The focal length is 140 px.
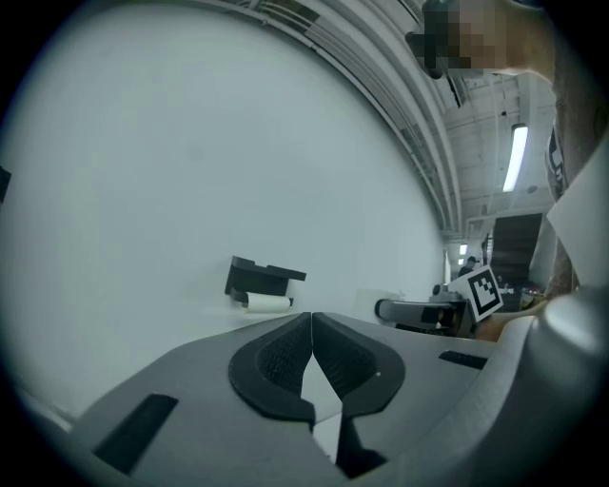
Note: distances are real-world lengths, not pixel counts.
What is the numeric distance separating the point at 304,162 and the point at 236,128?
249 mm

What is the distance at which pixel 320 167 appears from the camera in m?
0.52

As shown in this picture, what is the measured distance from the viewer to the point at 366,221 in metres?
0.70

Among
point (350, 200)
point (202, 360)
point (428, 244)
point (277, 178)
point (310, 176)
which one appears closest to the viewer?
point (202, 360)

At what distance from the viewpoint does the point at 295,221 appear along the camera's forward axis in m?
0.45

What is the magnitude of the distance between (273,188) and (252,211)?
0.10 m

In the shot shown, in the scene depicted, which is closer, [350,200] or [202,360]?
[202,360]

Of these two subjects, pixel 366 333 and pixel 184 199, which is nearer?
pixel 366 333

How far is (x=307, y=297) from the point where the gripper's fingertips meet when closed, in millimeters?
375

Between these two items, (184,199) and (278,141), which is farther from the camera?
(278,141)

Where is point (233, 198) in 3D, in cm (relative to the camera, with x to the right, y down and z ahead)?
(-18.8, -11.6, 33.8)

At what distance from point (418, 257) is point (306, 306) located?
147.9 centimetres

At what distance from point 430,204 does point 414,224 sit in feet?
5.36

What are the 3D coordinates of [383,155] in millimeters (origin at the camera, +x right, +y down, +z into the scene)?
(581, -673, 922)

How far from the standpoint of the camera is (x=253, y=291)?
1.176 ft

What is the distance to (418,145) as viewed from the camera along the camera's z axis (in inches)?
45.57

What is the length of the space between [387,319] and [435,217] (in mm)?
3525

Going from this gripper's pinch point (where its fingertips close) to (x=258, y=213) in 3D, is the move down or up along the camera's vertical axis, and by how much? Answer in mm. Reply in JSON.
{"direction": "up", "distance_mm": 135}

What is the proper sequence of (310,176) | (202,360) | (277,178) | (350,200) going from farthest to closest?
1. (350,200)
2. (310,176)
3. (277,178)
4. (202,360)

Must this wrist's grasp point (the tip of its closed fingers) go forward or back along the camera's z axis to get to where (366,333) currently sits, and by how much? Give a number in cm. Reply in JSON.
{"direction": "back", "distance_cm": 4.1}

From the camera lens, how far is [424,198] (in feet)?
5.96

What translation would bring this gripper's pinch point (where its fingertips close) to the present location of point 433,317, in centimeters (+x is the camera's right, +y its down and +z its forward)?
(14.6, 3.7, 2.0)

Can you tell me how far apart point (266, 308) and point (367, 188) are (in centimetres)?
75.1

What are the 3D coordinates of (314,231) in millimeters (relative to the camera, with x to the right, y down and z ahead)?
(27, -41, 491)

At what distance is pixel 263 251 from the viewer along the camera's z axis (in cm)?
38.1

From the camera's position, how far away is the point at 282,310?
304 millimetres

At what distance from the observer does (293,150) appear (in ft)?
1.48
